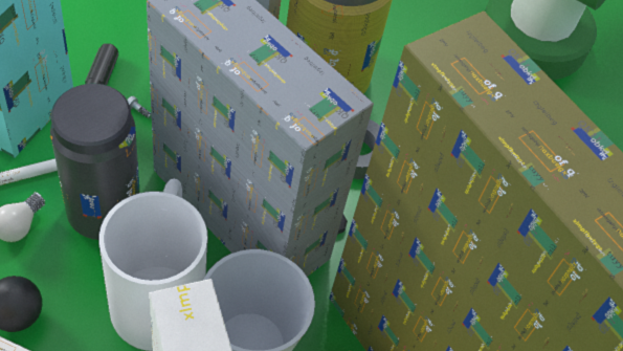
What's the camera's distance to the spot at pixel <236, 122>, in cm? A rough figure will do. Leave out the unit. 61
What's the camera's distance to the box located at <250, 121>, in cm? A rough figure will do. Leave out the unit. 60
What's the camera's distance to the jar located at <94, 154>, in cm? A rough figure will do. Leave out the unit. 64
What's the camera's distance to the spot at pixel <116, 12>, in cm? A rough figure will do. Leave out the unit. 89
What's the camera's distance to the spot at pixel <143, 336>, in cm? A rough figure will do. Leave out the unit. 67
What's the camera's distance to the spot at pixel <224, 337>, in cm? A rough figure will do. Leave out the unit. 52
